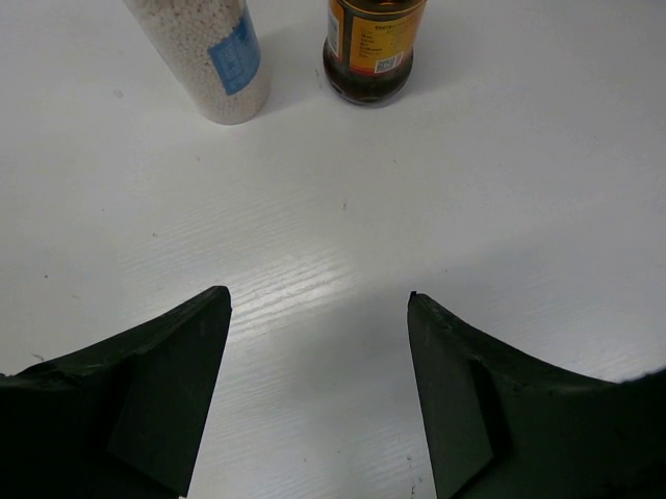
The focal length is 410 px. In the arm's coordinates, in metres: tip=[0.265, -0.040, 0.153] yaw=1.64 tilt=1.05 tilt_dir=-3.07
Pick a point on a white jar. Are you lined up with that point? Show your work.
White jar: pixel (212, 57)
Going straight down, the gripper lands at: (323, 311)
Gap right in the picture ≈ -0.063 m
Gap up in the picture ≈ 0.138 m
Picture right, in the arm's axes = (cos(yaw), sin(yaw)) = (cos(1.64), sin(1.64)) = (-0.069, 0.998)
Picture up, in the arm's axes = (-sin(yaw), cos(yaw)) = (-0.998, -0.069)
Move = gap right · picture right + gap up · picture up = -0.063 · (-0.069, 0.998) + 0.138 · (-0.998, -0.069) = (-0.133, -0.072) m
Goal = tip + move = (0.265, -0.040) + (-0.133, -0.072) = (0.132, -0.112) m
Distance to move = √((-0.133)² + (-0.072)²) = 0.151 m
Lined up (within 0.02 m)? 0.151 ≥ 0.02, so no
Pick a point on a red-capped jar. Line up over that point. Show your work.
Red-capped jar: pixel (369, 53)
Going straight down, the gripper lands at: (323, 311)
Gap right in the picture ≈ 0.028 m
Gap up in the picture ≈ 0.153 m
Picture right, in the arm's axes = (cos(yaw), sin(yaw)) = (cos(1.64), sin(1.64)) = (-0.069, 0.998)
Picture up, in the arm's axes = (-sin(yaw), cos(yaw)) = (-0.998, -0.069)
Move = gap right · picture right + gap up · picture up = 0.028 · (-0.069, 0.998) + 0.153 · (-0.998, -0.069) = (-0.155, 0.017) m
Goal = tip + move = (0.265, -0.040) + (-0.155, 0.017) = (0.110, -0.023) m
Distance to move = √((-0.155)² + 0.017²) = 0.156 m
Lined up already (within 0.02 m)? 0.156 ≥ 0.02, so no
